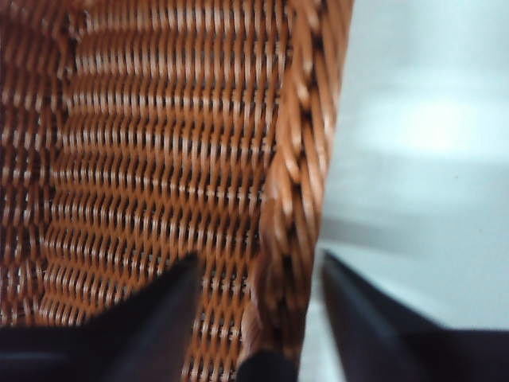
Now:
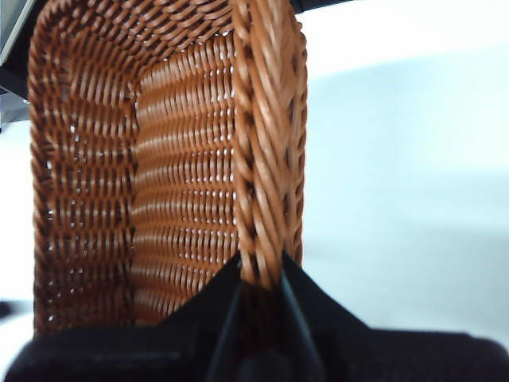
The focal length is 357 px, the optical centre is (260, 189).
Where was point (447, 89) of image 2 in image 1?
out of view
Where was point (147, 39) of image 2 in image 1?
out of view
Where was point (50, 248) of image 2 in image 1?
out of view
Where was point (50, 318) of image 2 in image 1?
out of view
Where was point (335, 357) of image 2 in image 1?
on the gripper
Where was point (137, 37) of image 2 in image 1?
out of view
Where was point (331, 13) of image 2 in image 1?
out of view
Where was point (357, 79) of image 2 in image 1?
out of view
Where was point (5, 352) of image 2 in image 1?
out of view
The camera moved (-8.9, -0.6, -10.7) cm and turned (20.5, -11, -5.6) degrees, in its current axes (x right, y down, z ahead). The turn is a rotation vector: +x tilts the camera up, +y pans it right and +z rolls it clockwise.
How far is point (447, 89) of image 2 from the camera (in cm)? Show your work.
Match in image 1: out of view, so can't triangulate
Depth by eye ~ 32.0 cm
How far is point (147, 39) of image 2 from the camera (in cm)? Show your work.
Match in image 1: out of view, so can't triangulate
Depth by eye ~ 23.3 cm
